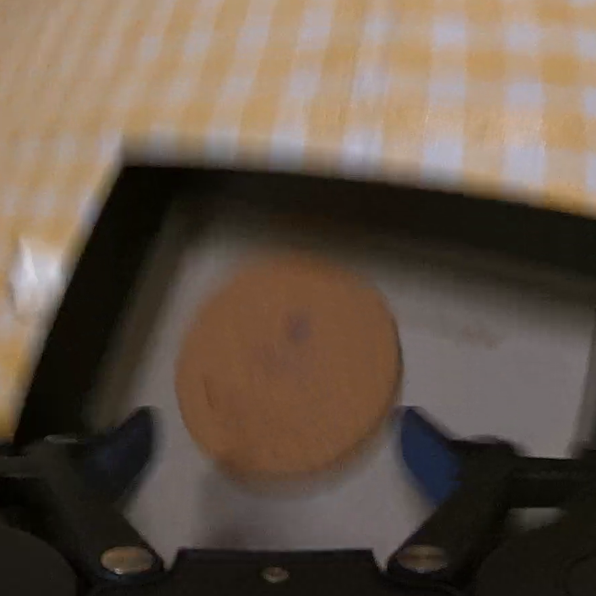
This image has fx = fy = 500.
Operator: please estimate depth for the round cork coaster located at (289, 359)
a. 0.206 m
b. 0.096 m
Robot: a
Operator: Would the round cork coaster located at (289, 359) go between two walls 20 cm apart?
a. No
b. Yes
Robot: b
